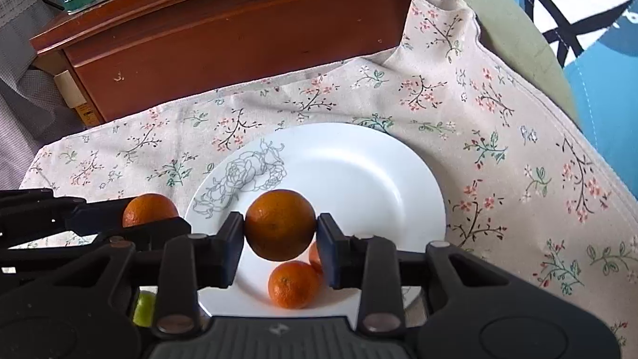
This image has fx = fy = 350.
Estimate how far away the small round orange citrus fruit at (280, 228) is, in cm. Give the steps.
Physical span ≈ 2.9 cm
Edges: (280, 189), (280, 261)
Span in pixels = 261 - 189 = 72 px
Distance = focal length · physical span / span in pixels = 350 · 2.9 / 72 = 14.1 cm
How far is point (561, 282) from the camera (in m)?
0.168
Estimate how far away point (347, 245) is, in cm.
10.1
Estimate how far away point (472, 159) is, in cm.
26.8
